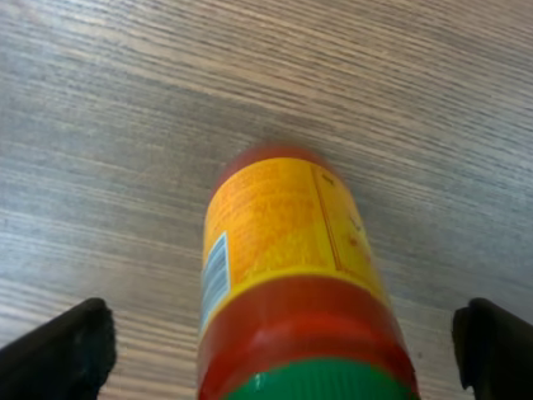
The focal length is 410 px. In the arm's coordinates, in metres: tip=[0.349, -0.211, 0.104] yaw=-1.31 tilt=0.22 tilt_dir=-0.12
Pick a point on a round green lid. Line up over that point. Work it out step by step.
Round green lid: at (324, 379)
Where the gripper would land: (269, 184)
Gap right in the picture ≈ 0.004 m
Gap up in the picture ≈ 0.007 m, after correcting for the viewing angle (in raw pixels, the point is below the landing spot)
Picture right, in the arm's axes = (cos(yaw), sin(yaw)) = (cos(-1.31), sin(-1.31)) = (0.258, -0.966)
Picture up, in the arm's axes = (-sin(yaw), cos(yaw)) = (0.966, 0.258)
Move = gap right * picture right + gap up * picture up = 0.004 * (0.258, -0.966) + 0.007 * (0.966, 0.258) = (0.008, -0.002) m
Target = tip + move = (0.349, -0.211) + (0.008, -0.002) = (0.357, -0.213) m
Length of the move = sqrt(0.008^2 + (-0.002)^2) = 0.008 m
Lined up already (within 0.02 m)? 0.008 < 0.02, so yes
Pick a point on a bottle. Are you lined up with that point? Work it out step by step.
Bottle: at (302, 343)
Where the gripper would land: (269, 184)
Gap right in the picture ≈ 0.000 m
Gap up in the picture ≈ 0.009 m, after correcting for the viewing angle (in raw pixels, the point is below the landing spot)
Picture right, in the arm's axes = (cos(yaw), sin(yaw)) = (cos(-1.31), sin(-1.31)) = (0.258, -0.966)
Picture up, in the arm's axes = (-sin(yaw), cos(yaw)) = (0.966, 0.258)
Move = gap right * picture right + gap up * picture up = 0.000 * (0.258, -0.966) + 0.009 * (0.966, 0.258) = (0.009, 0.002) m
Target = tip + move = (0.349, -0.211) + (0.009, 0.002) = (0.358, -0.209) m
Length of the move = sqrt(0.009^2 + 0.002^2) = 0.009 m
Lined up (within 0.02 m)? 0.009 < 0.02, so yes
